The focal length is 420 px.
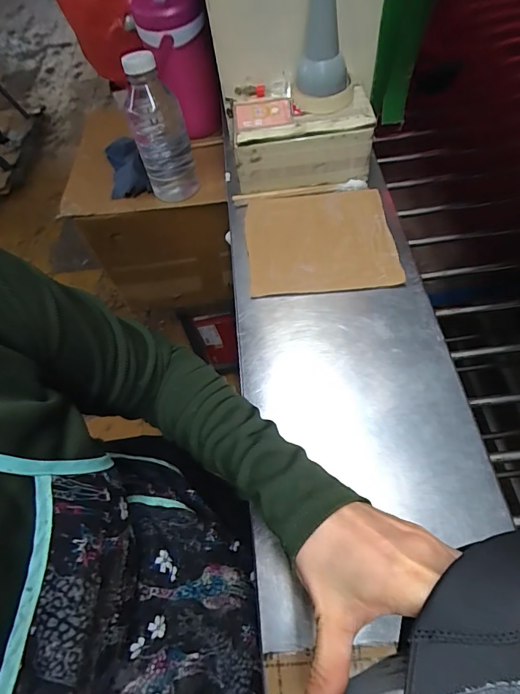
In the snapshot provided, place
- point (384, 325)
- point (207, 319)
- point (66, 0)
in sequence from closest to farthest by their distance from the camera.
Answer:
point (384, 325), point (66, 0), point (207, 319)

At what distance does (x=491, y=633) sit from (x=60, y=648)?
0.210 m

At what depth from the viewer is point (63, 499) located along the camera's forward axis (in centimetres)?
23.5

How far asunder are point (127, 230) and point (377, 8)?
1.987 ft

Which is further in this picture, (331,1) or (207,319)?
(207,319)

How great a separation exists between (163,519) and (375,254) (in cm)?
40.2

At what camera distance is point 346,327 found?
499mm

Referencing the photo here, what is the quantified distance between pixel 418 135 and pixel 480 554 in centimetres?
75.1

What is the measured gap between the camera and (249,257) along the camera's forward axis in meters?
0.573

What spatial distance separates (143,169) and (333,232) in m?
0.399

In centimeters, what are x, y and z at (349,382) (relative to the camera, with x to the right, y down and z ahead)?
(9.9, 3.9, 46.2)

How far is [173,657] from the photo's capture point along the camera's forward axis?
0.347 meters

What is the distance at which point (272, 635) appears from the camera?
0.346m

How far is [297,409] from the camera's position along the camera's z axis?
449 mm

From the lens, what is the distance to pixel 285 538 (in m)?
0.241

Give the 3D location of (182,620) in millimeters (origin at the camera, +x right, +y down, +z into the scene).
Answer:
(-67, 239, 365)

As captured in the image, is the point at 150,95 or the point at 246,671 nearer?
the point at 246,671

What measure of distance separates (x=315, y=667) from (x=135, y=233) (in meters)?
0.763

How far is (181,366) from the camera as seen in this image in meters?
0.372

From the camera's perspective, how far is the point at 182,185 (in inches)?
31.14

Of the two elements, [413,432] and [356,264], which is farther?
[356,264]

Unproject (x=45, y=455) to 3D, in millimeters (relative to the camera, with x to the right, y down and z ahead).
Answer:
(-119, 60, 232)

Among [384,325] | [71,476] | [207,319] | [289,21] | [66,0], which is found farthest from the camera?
[207,319]
